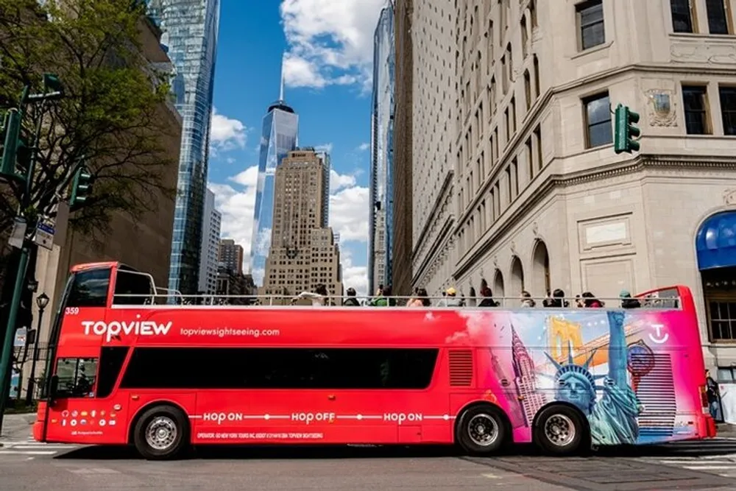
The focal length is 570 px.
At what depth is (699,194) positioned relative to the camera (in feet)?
70.4

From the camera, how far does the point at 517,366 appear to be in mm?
12312

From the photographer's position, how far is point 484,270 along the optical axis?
122 feet

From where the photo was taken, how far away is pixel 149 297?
39.9 ft

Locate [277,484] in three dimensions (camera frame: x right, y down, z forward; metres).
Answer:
(-1.37, 3.62, 8.63)

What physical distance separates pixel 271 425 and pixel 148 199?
44.8m

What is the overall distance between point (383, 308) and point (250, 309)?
2854 millimetres

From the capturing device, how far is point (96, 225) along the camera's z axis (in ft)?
85.0

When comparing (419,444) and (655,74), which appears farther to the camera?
(655,74)

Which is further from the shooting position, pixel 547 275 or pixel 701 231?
pixel 547 275

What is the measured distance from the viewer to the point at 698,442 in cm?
1559

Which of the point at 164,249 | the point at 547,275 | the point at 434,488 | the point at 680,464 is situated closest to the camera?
the point at 434,488

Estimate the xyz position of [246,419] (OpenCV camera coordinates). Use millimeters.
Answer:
(-2488, 3584, 11727)

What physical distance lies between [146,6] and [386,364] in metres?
22.4

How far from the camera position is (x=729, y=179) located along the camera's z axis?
21531 millimetres

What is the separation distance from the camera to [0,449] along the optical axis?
13.1 metres

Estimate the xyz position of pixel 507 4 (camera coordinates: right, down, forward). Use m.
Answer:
(8.06, -13.90, 32.97)

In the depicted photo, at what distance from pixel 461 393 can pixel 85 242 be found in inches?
1444

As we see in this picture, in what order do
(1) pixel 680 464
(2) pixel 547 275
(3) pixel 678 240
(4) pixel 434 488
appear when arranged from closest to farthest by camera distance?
(4) pixel 434 488
(1) pixel 680 464
(3) pixel 678 240
(2) pixel 547 275

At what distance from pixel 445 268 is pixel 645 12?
38838 mm

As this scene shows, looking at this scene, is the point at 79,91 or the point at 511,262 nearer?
the point at 79,91

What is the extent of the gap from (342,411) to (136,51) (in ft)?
69.9

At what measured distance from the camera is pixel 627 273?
848 inches
